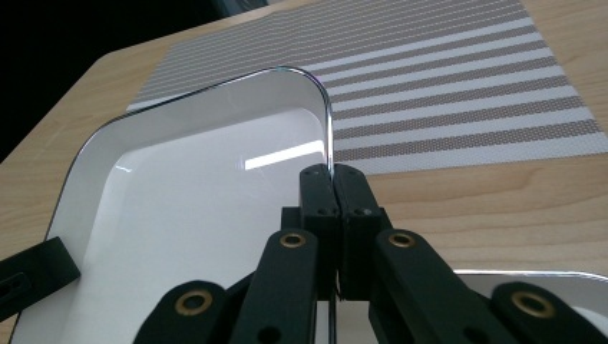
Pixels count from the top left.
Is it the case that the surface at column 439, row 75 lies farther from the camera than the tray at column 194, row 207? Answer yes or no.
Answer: yes
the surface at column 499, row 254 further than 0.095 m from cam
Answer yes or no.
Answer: yes
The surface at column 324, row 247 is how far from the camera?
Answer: Somewhere near 7.9 cm.
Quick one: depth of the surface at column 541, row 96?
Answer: Its depth is about 20.8 cm.
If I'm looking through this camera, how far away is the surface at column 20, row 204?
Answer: Roughly 36.1 cm.
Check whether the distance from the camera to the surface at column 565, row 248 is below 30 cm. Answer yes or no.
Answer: yes
